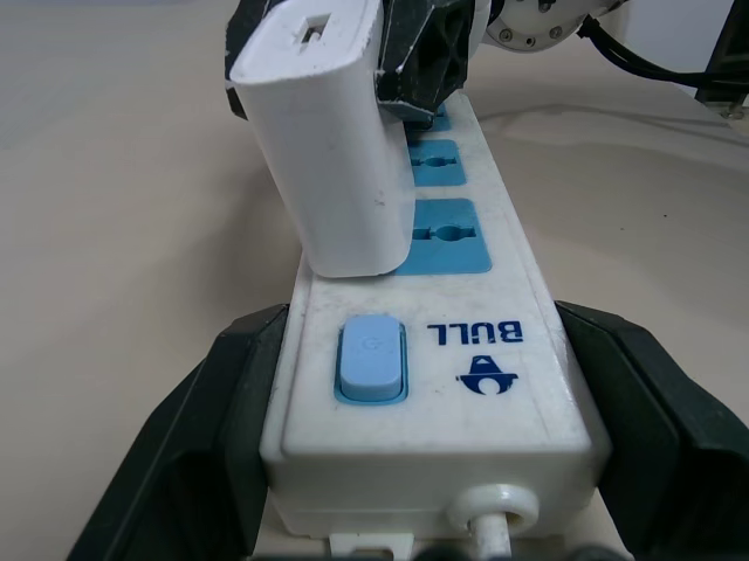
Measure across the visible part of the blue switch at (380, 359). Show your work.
Real size ~ 1.2 cm
Edge pixels: (338, 359), (404, 359)
Apparent size = 404 - 338 = 66 px
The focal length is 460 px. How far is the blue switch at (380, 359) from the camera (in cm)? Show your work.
Distance = focal length * real size / apparent size = 460 * 1.2 / 66 = 8.4 cm
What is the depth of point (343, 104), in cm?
7.8
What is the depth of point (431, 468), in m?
0.076
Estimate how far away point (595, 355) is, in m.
0.082
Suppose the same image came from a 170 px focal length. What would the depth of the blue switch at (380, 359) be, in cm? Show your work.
Distance = focal length * real size / apparent size = 170 * 1.2 / 66 = 3.1 cm
